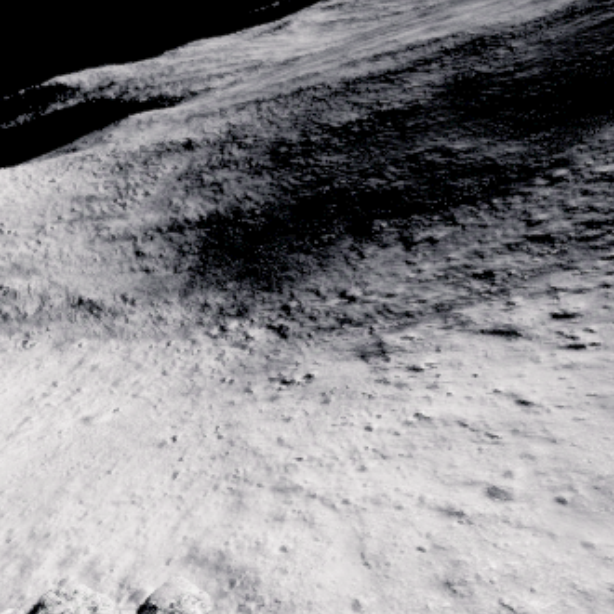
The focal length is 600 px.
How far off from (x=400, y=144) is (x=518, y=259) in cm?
3055

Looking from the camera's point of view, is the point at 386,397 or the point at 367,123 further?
the point at 367,123

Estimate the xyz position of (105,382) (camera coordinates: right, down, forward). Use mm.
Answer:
(-11496, 4126, 35447)

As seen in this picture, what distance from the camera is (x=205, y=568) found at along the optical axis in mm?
13314

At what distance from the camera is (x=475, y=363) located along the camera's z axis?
64.4ft

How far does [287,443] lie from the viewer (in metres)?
19.4

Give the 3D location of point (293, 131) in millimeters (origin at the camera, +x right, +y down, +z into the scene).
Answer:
(-1678, -22523, 73812)

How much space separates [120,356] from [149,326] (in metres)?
5.52

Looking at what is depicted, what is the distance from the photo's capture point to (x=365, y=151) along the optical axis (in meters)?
57.8

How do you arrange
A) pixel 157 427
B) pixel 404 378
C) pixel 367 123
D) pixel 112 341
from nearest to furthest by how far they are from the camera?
1. pixel 404 378
2. pixel 157 427
3. pixel 112 341
4. pixel 367 123

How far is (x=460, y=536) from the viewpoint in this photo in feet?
37.0

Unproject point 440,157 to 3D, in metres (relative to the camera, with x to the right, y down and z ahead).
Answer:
(11.19, -12.66, 48.28)

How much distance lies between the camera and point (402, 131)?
57.8 metres

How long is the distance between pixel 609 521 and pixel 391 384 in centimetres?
1119

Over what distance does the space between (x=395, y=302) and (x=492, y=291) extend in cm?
606

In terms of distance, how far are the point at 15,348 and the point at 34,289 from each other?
32.7 feet

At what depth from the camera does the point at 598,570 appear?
920cm

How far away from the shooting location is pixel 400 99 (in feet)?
221

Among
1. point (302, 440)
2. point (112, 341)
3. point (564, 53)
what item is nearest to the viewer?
point (302, 440)

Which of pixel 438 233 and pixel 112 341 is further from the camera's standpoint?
pixel 112 341

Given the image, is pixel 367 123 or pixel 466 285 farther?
pixel 367 123

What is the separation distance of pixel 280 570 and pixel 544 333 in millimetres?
11771

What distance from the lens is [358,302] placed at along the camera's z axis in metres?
33.3
